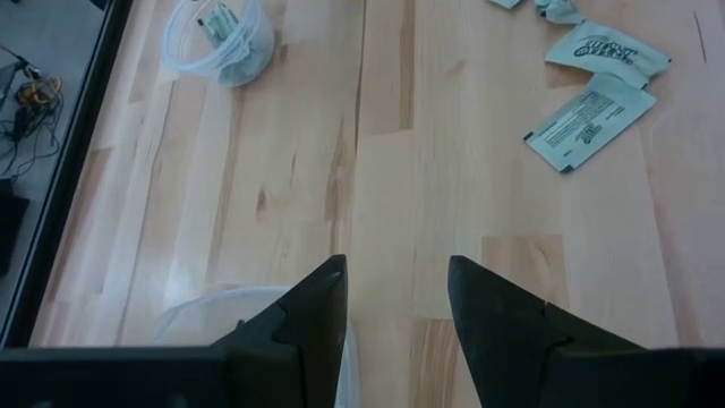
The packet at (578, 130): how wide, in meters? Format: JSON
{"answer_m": 0.033}
